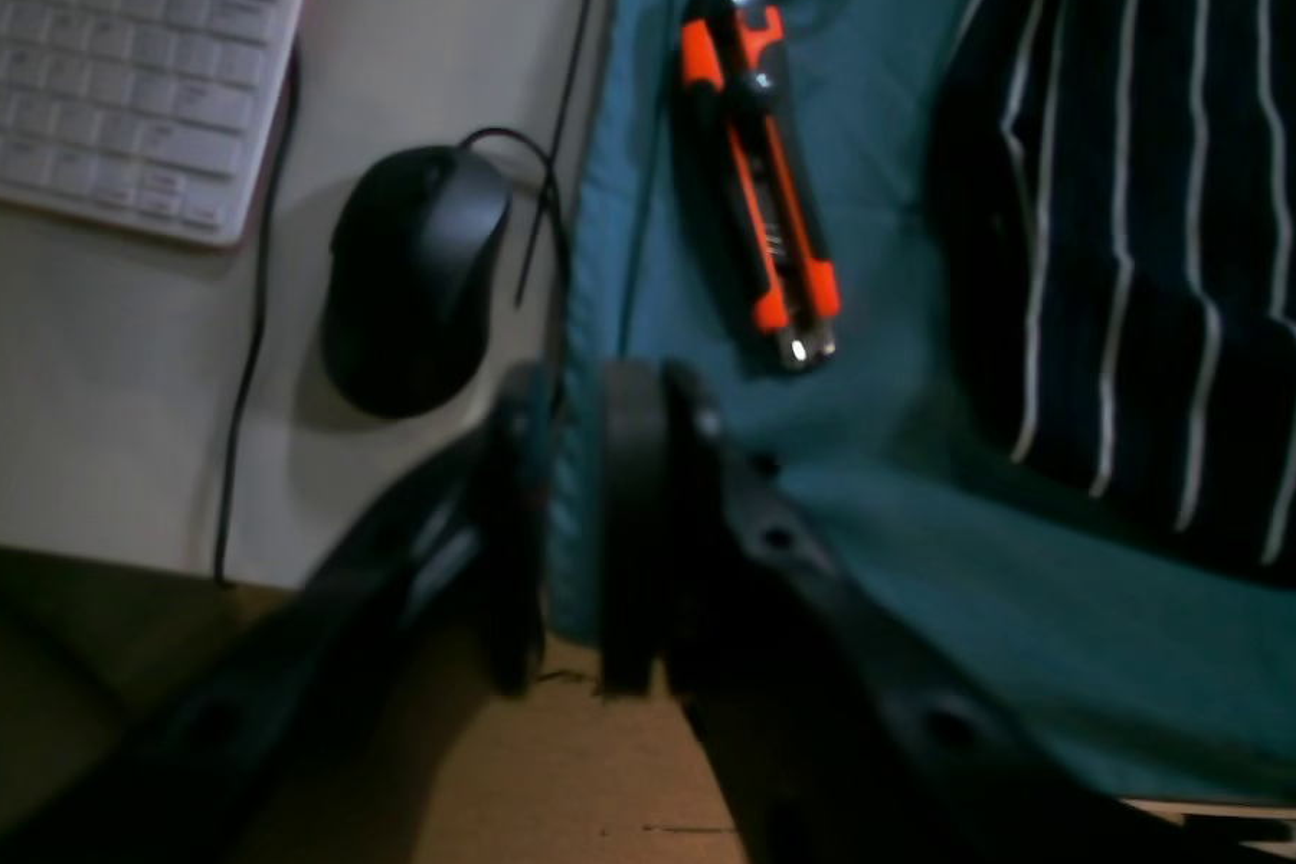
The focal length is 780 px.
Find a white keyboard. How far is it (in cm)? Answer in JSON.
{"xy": [41, 82], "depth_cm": 32.5}
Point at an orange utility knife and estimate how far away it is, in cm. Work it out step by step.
Location: (738, 97)
Edges: (716, 180), (803, 161)
Size in the image = sqrt((803 - 716)^2 + (180 - 161)^2) = 89 px
Physical size: about 3.3 cm
Depth = focal length * physical size / size in the image = 780 * 3.3 / 89 = 28.9 cm
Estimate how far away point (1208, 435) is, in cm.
26.4
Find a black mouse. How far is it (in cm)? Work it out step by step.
Location: (418, 234)
Edges: (389, 416), (433, 148)
Size in the image = sqrt((433 - 389)^2 + (416 - 148)^2) = 272 px
Physical size: about 10.2 cm
Depth = focal length * physical size / size in the image = 780 * 10.2 / 272 = 29.2 cm
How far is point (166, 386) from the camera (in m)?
0.31
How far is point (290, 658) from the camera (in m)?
0.07
